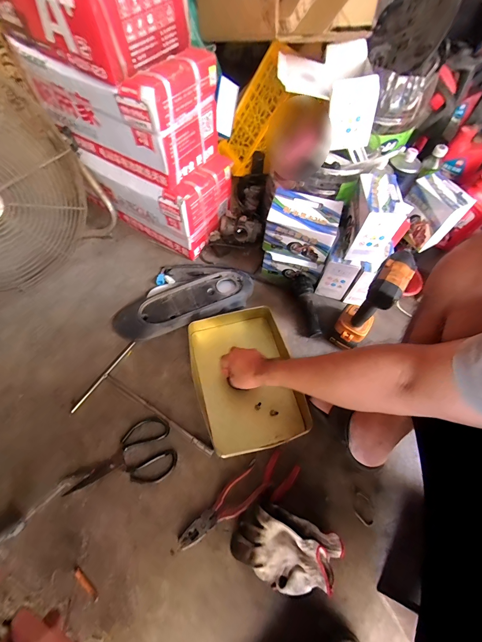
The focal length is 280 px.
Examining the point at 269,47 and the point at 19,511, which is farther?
the point at 269,47

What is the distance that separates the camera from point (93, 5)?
429 mm

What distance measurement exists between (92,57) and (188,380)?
63.4cm

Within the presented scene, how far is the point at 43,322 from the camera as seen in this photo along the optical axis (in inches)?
28.00

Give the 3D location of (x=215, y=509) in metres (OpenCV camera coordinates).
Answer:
(-0.048, 0.354, 0.533)

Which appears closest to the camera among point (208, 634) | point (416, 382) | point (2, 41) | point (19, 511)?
point (416, 382)

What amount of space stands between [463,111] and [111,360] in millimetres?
1550

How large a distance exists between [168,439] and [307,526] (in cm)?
30.9

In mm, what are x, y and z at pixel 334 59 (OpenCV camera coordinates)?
(202, -569, 617)

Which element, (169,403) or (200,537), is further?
(169,403)

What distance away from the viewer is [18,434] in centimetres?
59.6

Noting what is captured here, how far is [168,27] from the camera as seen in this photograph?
1.762 feet

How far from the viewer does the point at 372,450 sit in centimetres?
54.1

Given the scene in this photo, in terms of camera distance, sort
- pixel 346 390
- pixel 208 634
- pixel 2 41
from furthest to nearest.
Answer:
pixel 2 41 → pixel 208 634 → pixel 346 390

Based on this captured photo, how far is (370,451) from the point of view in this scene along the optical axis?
21.44 inches

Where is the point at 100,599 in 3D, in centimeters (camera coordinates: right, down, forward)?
(-23.8, 47.0, 47.9)

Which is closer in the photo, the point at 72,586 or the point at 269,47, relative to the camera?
the point at 72,586

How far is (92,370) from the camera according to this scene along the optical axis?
0.66 metres

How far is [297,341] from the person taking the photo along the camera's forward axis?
28.43 inches

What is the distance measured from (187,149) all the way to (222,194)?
0.513 ft

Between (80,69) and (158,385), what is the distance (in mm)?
639

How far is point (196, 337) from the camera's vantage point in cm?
70.1

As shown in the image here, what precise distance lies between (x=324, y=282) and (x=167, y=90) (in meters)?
0.54
